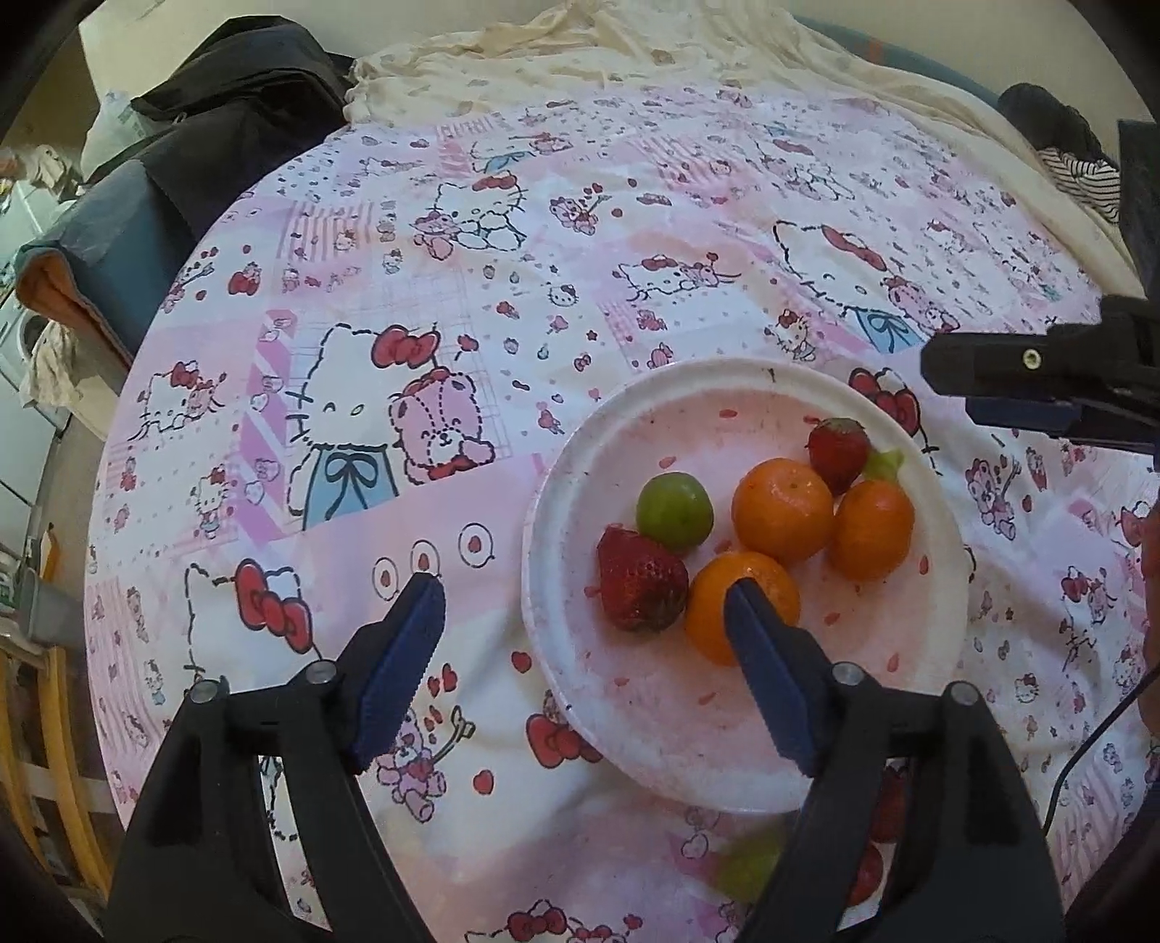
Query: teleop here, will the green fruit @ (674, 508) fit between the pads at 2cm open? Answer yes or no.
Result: No
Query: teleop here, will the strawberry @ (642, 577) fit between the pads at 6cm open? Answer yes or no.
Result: Yes
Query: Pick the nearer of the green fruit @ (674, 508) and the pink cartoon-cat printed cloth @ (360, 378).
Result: The green fruit
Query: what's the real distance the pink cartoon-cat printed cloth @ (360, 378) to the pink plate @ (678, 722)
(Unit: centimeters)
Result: Approx. 22.7cm
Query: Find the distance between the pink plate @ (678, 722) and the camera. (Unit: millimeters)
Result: Approx. 147mm
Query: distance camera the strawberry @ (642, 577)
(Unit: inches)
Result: Approx. 6.1in
